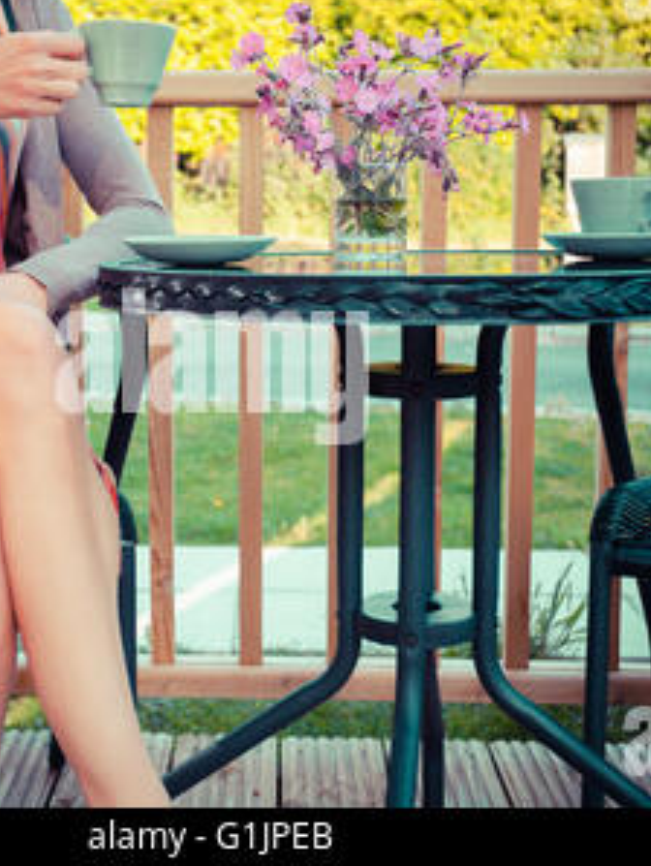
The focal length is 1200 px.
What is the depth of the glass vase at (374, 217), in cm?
159.7
